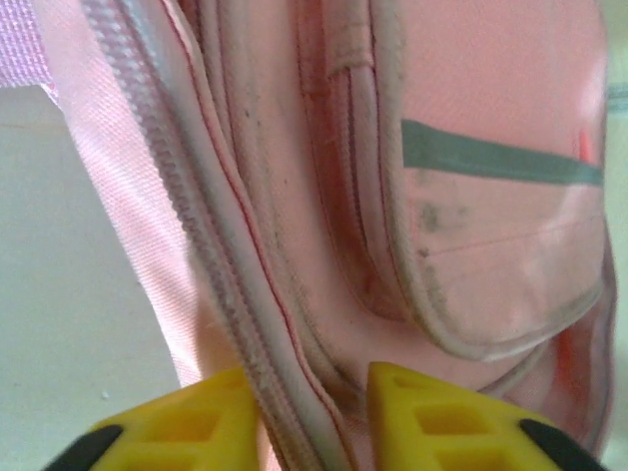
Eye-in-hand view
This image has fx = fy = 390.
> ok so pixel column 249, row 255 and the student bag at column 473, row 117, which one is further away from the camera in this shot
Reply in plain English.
Ranking pixel column 249, row 255 and the student bag at column 473, row 117 by depth, the farther comes out as the student bag at column 473, row 117.
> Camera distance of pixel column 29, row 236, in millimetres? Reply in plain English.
Pixel column 29, row 236 appears at a camera distance of 102 millimetres.
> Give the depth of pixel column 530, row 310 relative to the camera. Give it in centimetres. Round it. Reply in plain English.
Pixel column 530, row 310 has a depth from the camera of 13 centimetres.
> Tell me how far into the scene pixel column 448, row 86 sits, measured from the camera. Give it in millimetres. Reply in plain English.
From the viewpoint of this photo, pixel column 448, row 86 is 105 millimetres away.
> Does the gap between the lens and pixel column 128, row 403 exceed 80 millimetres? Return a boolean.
True
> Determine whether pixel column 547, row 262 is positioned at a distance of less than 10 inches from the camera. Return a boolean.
True
